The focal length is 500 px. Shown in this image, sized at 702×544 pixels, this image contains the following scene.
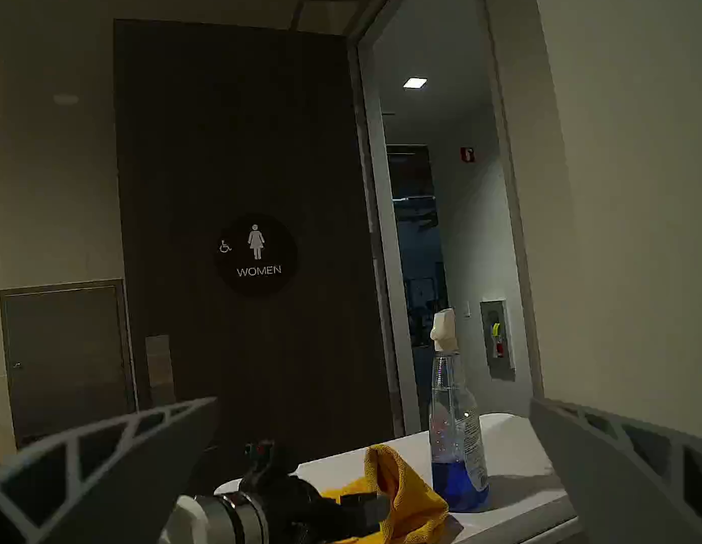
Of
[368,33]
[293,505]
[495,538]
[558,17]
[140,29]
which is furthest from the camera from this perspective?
[368,33]

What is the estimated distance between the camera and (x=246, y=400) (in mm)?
1716

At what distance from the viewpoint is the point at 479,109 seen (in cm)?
378.5

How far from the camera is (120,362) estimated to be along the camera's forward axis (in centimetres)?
175.0

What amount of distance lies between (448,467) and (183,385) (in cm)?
122.8

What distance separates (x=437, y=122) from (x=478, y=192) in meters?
0.690

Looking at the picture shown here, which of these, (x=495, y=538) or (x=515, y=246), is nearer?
(x=495, y=538)

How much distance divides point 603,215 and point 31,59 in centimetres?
203.5

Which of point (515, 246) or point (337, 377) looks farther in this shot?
point (337, 377)

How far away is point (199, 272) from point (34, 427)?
804 mm

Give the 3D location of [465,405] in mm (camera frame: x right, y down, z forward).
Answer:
(158, 186, 669)

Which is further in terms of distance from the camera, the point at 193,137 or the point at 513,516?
the point at 193,137

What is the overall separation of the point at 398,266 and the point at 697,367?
157.2cm

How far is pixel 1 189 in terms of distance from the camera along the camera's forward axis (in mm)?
1664

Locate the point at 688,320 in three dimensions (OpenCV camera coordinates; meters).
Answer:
(0.344, 0.050, 0.463)

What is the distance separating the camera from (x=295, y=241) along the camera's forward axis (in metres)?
1.842

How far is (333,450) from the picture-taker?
1821 millimetres

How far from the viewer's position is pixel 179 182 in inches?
66.61

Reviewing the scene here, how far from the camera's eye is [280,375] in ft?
5.806

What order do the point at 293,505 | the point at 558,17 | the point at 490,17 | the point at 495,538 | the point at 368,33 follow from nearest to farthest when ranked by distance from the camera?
the point at 293,505, the point at 495,538, the point at 558,17, the point at 490,17, the point at 368,33

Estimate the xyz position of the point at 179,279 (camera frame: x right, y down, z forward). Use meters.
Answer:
(-0.585, 0.023, 1.668)

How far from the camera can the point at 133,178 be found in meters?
1.634

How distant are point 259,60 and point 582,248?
63.19 inches
